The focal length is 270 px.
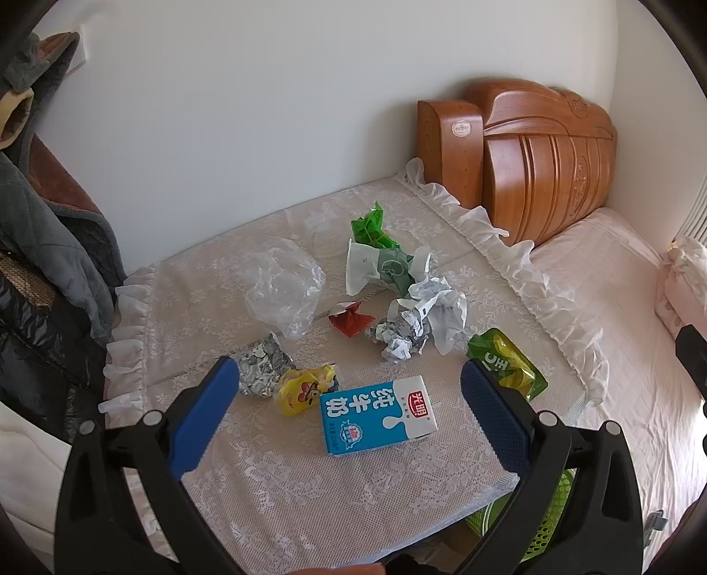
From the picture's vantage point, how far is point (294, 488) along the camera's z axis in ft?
0.739

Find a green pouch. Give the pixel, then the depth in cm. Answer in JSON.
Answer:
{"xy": [508, 369], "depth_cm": 26.1}

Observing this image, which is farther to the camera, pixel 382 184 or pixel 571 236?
pixel 571 236

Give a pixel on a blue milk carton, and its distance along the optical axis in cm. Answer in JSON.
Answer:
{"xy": [378, 415], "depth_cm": 23.5}

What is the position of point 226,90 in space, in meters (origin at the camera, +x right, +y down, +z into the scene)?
(-0.209, -0.337, 0.336)

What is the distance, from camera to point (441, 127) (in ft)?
1.459

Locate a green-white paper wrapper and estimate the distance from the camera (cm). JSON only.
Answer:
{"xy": [382, 265], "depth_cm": 34.4}

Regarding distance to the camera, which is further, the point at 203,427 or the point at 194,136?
the point at 194,136

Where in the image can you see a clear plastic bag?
(283,292)

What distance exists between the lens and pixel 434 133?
46.4cm

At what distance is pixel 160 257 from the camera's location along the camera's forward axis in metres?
0.486

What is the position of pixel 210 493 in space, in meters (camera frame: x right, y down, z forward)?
(-0.158, 0.234, 0.214)

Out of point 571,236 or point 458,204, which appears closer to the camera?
point 458,204

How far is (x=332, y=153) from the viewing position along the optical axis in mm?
510

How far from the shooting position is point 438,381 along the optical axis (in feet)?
0.962

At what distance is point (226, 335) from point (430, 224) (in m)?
0.390

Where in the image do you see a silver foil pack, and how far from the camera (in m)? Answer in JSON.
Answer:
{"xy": [260, 369], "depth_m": 0.320}

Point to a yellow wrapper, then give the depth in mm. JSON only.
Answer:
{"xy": [302, 389], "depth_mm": 271}

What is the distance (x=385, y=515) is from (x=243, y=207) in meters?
0.562

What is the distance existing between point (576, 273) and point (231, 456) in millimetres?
1127

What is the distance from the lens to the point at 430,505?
0.202 meters

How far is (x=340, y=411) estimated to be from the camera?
240mm

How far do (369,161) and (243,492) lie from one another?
627 mm
